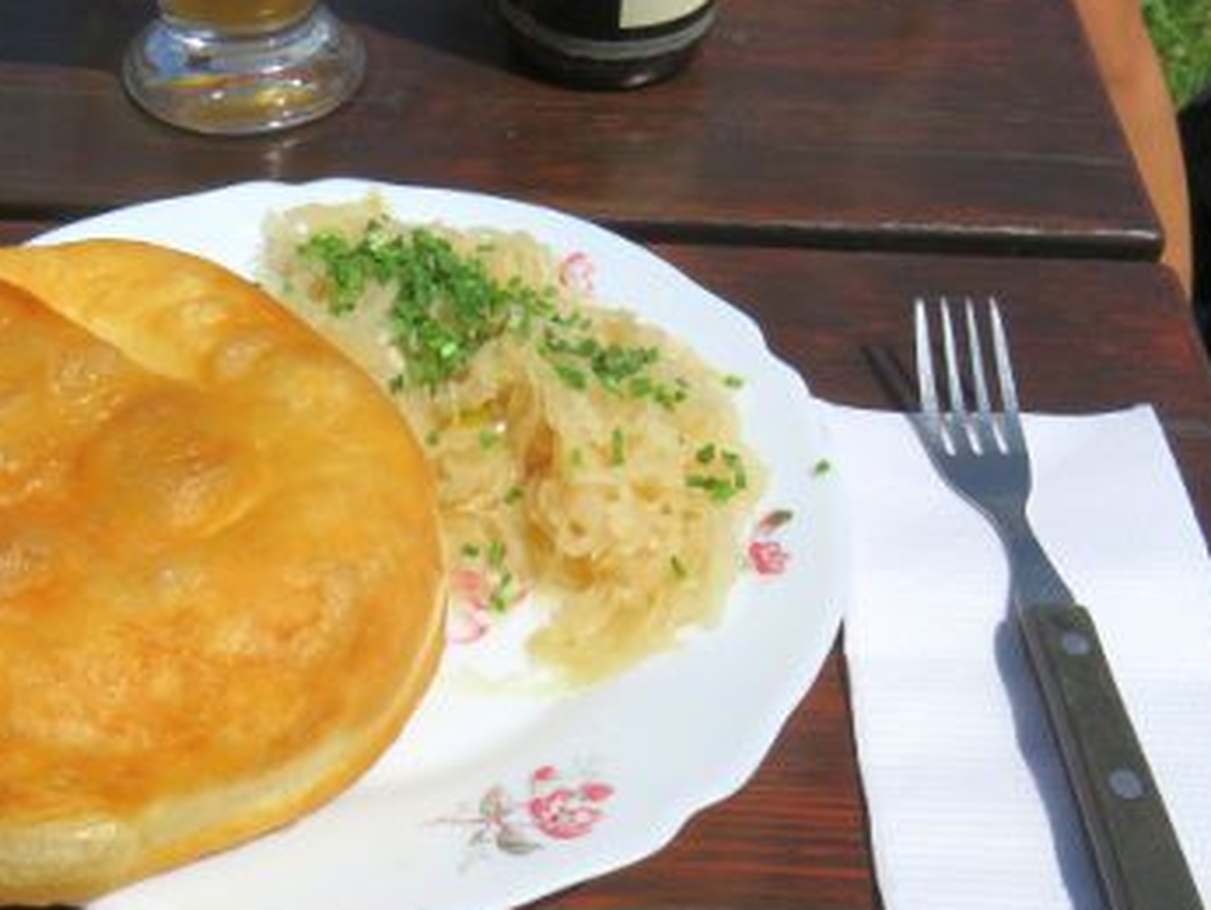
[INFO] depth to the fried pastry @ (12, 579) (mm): 556
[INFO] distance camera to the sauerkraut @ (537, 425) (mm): 676
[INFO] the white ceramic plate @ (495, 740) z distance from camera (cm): 60.8
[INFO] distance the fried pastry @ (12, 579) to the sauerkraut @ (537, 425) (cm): 17.7
